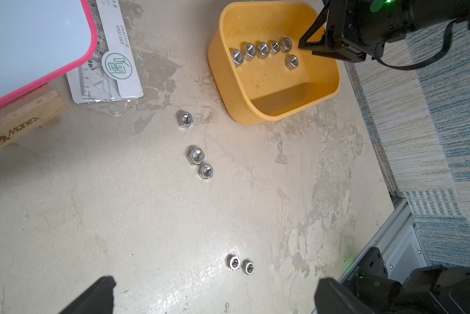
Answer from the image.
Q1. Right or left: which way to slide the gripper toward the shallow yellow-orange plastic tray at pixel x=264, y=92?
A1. Right, no doubt.

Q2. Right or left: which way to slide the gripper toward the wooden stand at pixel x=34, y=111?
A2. Left, no doubt.

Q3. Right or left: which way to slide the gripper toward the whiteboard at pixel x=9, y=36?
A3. Left, no doubt.

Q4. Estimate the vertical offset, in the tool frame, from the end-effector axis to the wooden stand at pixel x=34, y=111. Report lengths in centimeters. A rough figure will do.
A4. It's 5 cm up.

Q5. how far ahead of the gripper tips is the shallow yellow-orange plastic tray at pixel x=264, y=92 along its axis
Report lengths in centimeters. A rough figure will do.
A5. Around 33 cm forward.

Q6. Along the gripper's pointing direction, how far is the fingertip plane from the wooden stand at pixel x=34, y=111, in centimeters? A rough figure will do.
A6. Roughly 11 cm.

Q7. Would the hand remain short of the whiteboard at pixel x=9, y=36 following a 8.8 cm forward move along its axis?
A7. yes

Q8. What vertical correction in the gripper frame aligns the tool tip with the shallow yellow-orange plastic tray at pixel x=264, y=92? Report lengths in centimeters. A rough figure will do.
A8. The gripper should go 3 cm up.

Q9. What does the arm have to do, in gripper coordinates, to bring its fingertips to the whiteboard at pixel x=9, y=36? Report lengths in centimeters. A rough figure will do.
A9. Shift 15 cm left, 10 cm up and 11 cm forward.

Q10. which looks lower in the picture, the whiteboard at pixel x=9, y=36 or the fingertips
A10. The fingertips are lower in the picture.

